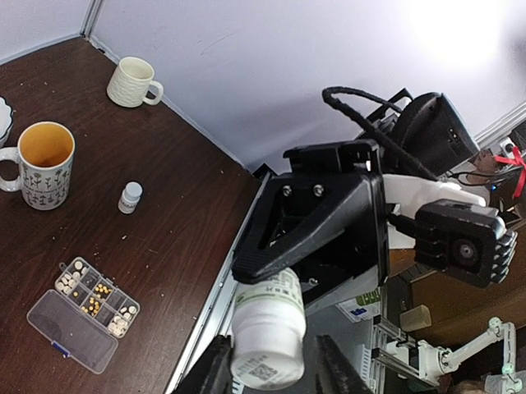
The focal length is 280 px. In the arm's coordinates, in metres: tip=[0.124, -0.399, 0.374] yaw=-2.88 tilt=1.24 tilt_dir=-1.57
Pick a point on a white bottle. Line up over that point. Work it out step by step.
White bottle: pixel (269, 326)
Going straight down, the gripper lands at: (273, 348)
Offset right in the image ≈ -0.008 m
Offset up in the image ≈ 0.005 m
Image right, in the arm's axes = (cos(yaw), sin(yaw)) = (cos(-2.88), sin(-2.88)) = (-0.966, -0.259)
Image up, in the arm's axes = (-sin(yaw), cos(yaw)) = (0.259, -0.966)
Move = offset right * image right + offset up * image up = -0.008 * (-0.966, -0.259) + 0.005 * (0.259, -0.966) = (0.009, -0.003) m
Target = tip + move = (0.124, -0.399) + (0.009, -0.003) = (0.133, -0.402) m
Length of the move = sqrt(0.009^2 + (-0.003)^2) = 0.009 m
Already lined up (within 0.02 m)? 0.009 < 0.02, so yes
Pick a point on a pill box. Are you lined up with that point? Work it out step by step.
Pill box: pixel (83, 315)
Going straight down, the gripper lands at: (273, 348)
Offset right in the image ≈ -0.075 m
Offset up in the image ≈ 0.064 m
Image right, in the arm's axes = (cos(yaw), sin(yaw)) = (cos(-2.88), sin(-2.88)) = (-0.966, -0.259)
Image up, in the arm's axes = (-sin(yaw), cos(yaw)) = (0.259, -0.966)
Move = offset right * image right + offset up * image up = -0.075 * (-0.966, -0.259) + 0.064 * (0.259, -0.966) = (0.089, -0.042) m
Target = tip + move = (0.124, -0.399) + (0.089, -0.042) = (0.213, -0.441) m
Length of the move = sqrt(0.089^2 + (-0.042)^2) = 0.098 m
Lined up (within 0.02 m)? 0.098 >= 0.02, so no
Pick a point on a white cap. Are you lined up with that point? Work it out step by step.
White cap: pixel (132, 192)
Going straight down, the gripper lands at: (273, 348)
Offset right in the image ≈ -0.069 m
Offset up in the image ≈ 0.270 m
Image right, in the arm's axes = (cos(yaw), sin(yaw)) = (cos(-2.88), sin(-2.88)) = (-0.966, -0.259)
Image up, in the arm's axes = (-sin(yaw), cos(yaw)) = (0.259, -0.966)
Move = offset right * image right + offset up * image up = -0.069 * (-0.966, -0.259) + 0.270 * (0.259, -0.966) = (0.137, -0.243) m
Target = tip + move = (0.124, -0.399) + (0.137, -0.243) = (0.261, -0.642) m
Length of the move = sqrt(0.137^2 + (-0.243)^2) = 0.279 m
Lined up (within 0.02 m)? 0.279 >= 0.02, so no
